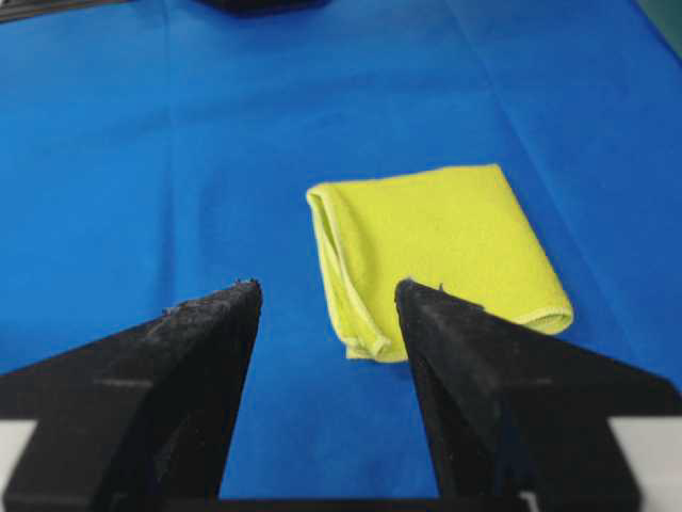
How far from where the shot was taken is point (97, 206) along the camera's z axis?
527 millimetres

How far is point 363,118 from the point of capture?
575 mm

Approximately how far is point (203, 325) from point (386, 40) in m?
0.586

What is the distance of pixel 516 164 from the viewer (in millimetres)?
521

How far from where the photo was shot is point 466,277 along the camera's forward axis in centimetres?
43.5

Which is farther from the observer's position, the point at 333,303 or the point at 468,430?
the point at 333,303

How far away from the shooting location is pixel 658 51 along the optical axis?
0.607m

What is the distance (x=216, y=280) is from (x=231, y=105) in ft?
0.661

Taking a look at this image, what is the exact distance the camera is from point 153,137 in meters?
0.580

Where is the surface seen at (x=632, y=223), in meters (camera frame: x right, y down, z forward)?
(0.202, -0.029, 0.472)

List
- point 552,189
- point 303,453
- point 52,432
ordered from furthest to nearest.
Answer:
1. point 552,189
2. point 303,453
3. point 52,432

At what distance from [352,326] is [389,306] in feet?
0.089

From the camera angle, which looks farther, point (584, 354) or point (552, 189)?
point (552, 189)

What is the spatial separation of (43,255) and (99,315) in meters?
0.079

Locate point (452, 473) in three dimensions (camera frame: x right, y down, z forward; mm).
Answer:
(19, 35, 116)

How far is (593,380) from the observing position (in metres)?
0.087

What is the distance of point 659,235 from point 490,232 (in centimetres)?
11.4

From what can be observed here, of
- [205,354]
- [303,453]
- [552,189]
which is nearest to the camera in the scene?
[205,354]

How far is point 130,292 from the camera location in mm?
466

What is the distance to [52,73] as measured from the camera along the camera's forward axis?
0.659m

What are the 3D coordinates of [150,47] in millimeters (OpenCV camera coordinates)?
(-182, -213, 677)

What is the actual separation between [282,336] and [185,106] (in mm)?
272

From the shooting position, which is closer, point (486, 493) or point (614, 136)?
point (486, 493)
